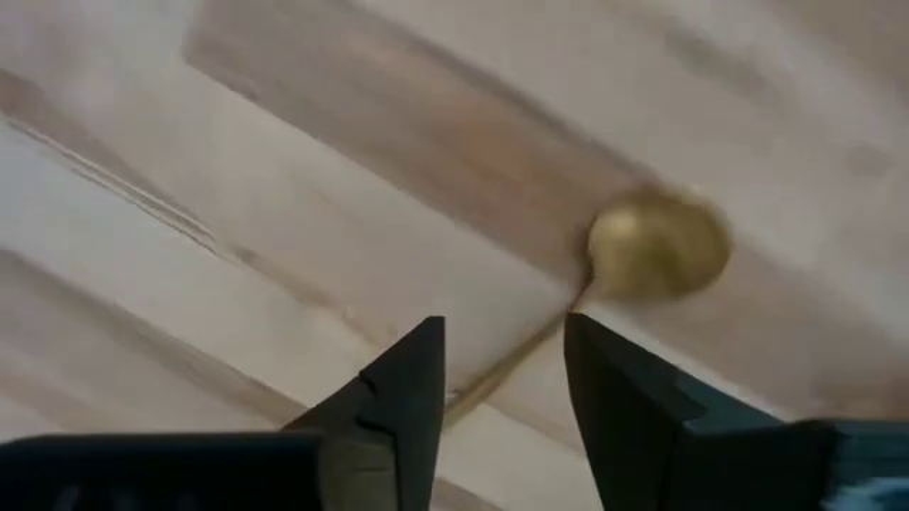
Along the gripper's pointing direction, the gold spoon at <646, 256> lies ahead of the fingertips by 0.044 meters.
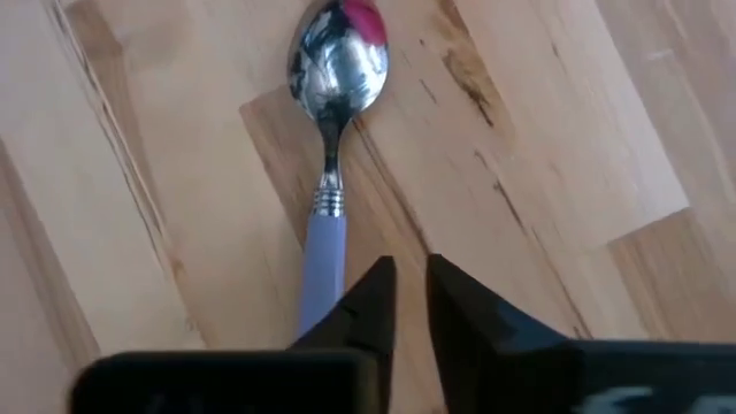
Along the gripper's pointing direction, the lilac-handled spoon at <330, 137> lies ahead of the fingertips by 0.027 meters.
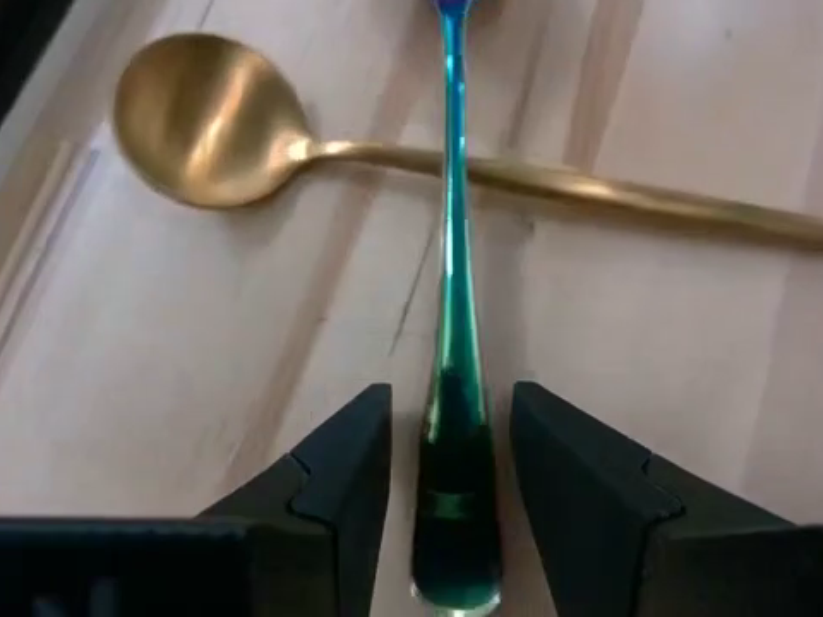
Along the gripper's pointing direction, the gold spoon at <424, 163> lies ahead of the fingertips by 0.030 meters.
